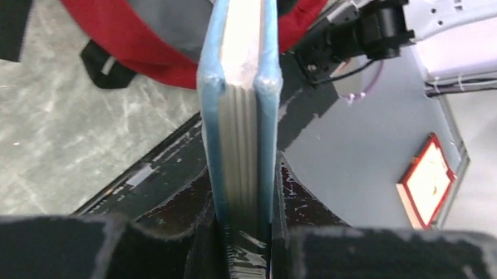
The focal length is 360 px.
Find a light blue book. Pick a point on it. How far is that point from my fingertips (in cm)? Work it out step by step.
Where the fingertips would meet: pixel (256, 156), depth ≈ 14.9 cm
Light blue book: pixel (238, 66), depth ≈ 6.5 cm
Forward = object depth - fingertip depth = 6.5 - 14.9 = -8.4 cm
Right of the fingertips ≈ 0.0 cm
Down from the fingertips ≈ -2.6 cm
Total distance = √(forward² + right² + down²) = √((-8.4)² + 0.0² + (-2.6)²) = 8.8 cm
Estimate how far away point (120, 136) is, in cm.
37.5
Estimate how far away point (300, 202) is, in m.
0.089
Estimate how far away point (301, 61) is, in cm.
56.0
